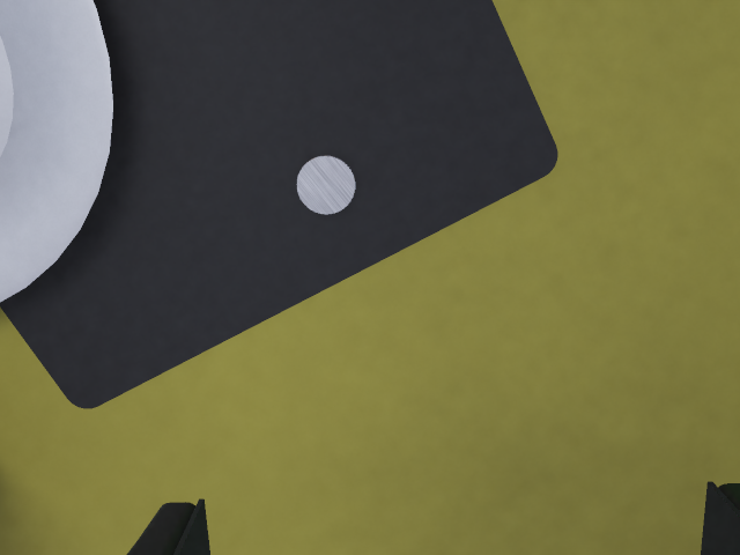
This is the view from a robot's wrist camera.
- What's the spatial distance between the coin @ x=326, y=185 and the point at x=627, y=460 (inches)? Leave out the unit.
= 7
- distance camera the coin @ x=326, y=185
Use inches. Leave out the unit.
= 10
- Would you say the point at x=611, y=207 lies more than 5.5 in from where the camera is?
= Yep
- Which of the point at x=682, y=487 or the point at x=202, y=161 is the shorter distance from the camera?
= point at x=202, y=161
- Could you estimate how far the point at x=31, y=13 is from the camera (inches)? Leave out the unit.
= 9
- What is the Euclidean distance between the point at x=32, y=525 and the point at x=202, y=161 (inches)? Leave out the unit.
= 8
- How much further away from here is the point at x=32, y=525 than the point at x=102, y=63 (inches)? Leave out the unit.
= 3
